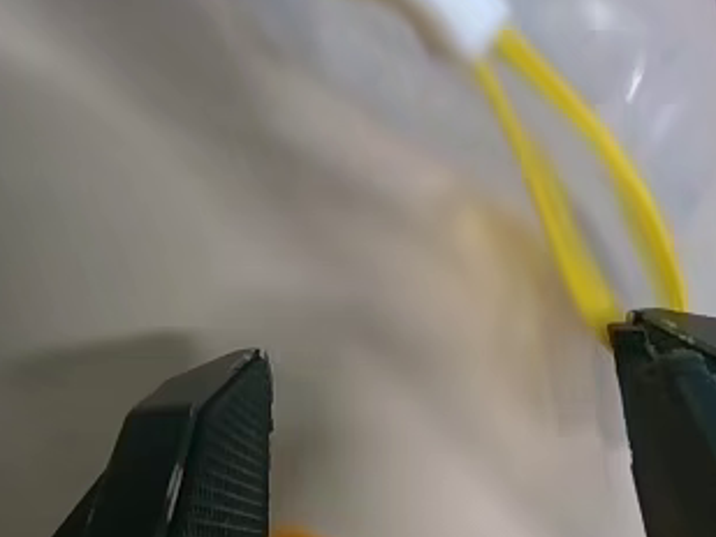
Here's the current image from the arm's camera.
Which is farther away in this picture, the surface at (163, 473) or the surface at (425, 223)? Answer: surface at (425, 223)
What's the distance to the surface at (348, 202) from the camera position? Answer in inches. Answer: 5.8
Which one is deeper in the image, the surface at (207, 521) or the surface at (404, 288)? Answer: surface at (404, 288)
